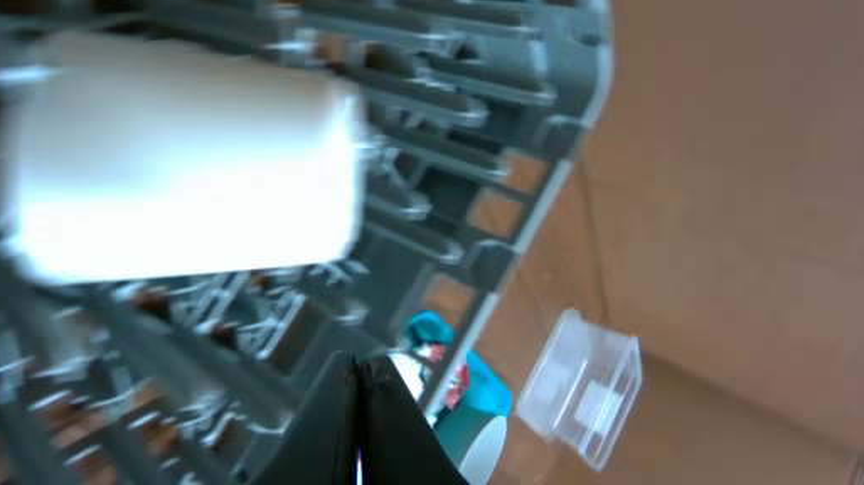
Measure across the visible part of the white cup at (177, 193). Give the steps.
True size ≈ 6.2 cm
Edge pixels: (174, 275), (183, 44)
Apparent size = sqrt((183 - 174)^2 + (275 - 44)^2) = 231 px
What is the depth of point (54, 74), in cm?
12.8
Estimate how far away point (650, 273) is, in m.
0.84
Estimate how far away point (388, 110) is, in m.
0.34
